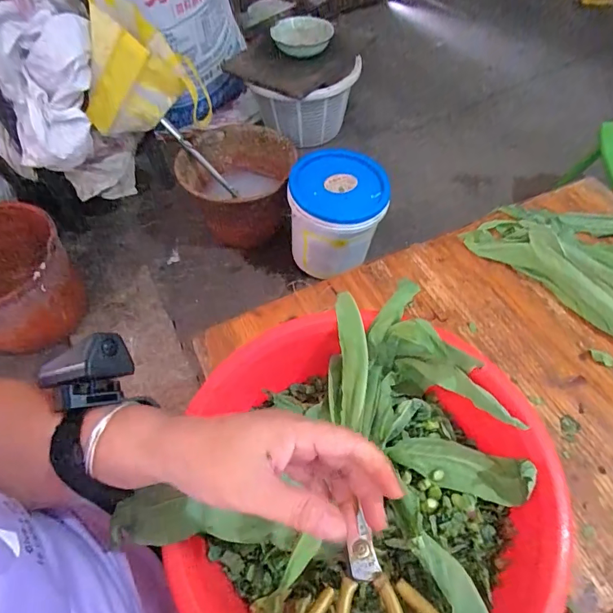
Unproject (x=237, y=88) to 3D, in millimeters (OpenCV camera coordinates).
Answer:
(-288, -908, 1790)

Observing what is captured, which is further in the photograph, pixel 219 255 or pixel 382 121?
pixel 382 121

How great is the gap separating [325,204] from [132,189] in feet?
1.962

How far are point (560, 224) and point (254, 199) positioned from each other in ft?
2.622

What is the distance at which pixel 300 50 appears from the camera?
60.78 inches

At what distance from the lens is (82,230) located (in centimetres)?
128.8

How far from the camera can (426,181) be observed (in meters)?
1.539

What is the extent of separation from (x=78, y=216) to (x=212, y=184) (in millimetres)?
404

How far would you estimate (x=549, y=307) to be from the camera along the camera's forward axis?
512mm

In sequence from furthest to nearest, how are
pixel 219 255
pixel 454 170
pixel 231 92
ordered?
pixel 231 92, pixel 454 170, pixel 219 255

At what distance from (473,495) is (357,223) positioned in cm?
79.0

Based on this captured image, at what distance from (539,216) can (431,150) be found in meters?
1.091

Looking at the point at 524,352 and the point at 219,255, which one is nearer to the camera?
the point at 524,352

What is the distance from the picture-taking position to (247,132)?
51.36 inches

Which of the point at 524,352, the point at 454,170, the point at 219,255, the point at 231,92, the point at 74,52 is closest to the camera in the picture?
the point at 524,352

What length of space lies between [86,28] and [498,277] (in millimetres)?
961

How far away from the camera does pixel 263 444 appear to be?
0.227 m

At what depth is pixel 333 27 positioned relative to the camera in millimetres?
1592

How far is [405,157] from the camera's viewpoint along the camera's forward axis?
1579mm

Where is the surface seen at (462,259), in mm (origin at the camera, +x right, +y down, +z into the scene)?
(210, -62, 557)

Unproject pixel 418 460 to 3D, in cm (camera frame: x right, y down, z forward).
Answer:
(9.4, 12.9, 34.0)

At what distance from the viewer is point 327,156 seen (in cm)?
108.5

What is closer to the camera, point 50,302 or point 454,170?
point 50,302
